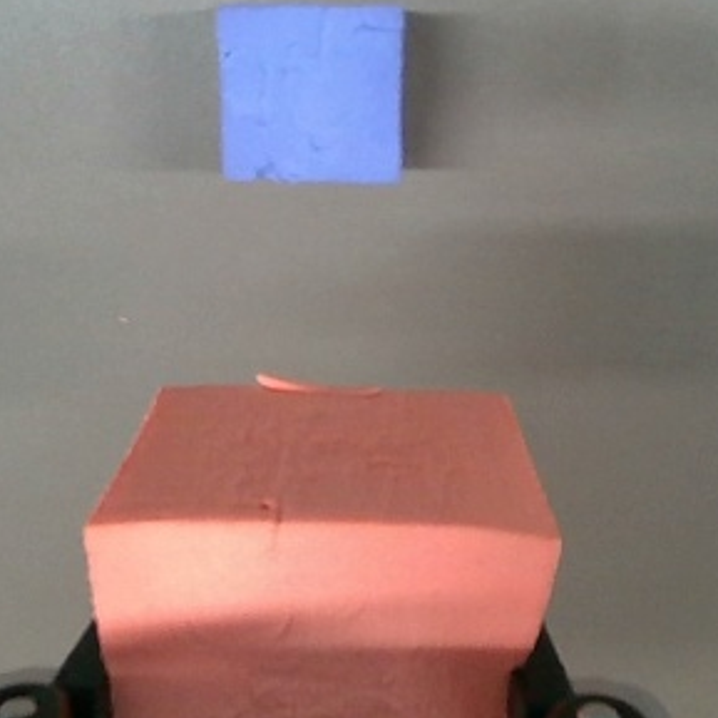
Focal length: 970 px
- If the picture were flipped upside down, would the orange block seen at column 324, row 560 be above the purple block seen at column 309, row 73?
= yes
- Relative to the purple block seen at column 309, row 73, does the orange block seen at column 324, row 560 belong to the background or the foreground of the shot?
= the foreground
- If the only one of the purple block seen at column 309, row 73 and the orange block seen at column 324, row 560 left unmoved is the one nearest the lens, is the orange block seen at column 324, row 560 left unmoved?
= yes
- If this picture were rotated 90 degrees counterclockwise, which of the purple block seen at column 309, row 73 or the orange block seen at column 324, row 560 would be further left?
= the purple block
